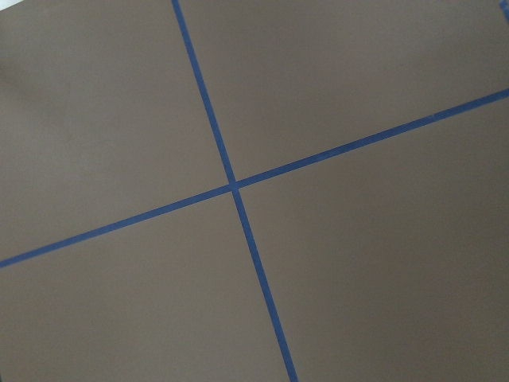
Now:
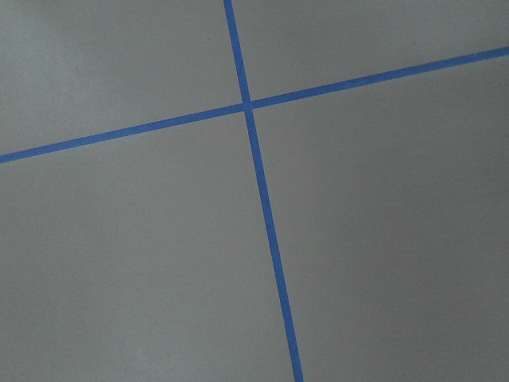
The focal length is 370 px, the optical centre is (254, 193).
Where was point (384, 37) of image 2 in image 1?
[348, 109]
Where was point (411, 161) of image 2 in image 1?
[388, 220]
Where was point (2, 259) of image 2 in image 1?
[32, 349]
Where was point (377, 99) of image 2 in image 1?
[349, 166]
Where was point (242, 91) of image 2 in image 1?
[227, 173]
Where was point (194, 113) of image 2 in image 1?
[187, 198]
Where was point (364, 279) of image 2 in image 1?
[360, 336]
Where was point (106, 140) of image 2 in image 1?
[113, 231]
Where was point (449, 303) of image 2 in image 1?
[443, 351]
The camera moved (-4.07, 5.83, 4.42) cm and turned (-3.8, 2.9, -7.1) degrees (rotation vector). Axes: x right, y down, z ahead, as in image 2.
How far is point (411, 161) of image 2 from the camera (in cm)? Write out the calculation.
Match in image 1: (388, 220)
Lens distortion: small
Corrected for the turn = (388, 220) rotated by (3.8, -2.9, 7.1) degrees = (364, 210)
Disparity in y = 210 − 161 = 49 px
Pixels from centre = 210 − 193 = 17 px
Depth = (focal length × move down − pixels from centre × move ahead) / disparity = (370 × 5.83 − 17 × 4.42) / 49 = (2157.1 − 75.14) / 49 = 2081.96 / 49 = 42.5 cm
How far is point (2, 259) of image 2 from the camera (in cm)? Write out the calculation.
Match in image 1: (32, 349)
Lens distortion: small
Corrected for the turn = (32, 349) rotated by (3.8, -2.9, 7.1) degrees = (-5, 296)
Disparity in y = 296 − 259 = 37 px
Pixels from centre = 296 − 193 = 103 px
Depth = (focal length × move down − pixels from centre × move ahead) / disparity = (370 × 5.83 − 103 × 4.42) / 37 = (2157.1 − 455.26) / 37 = 1701.84 / 37 = 46.0 cm
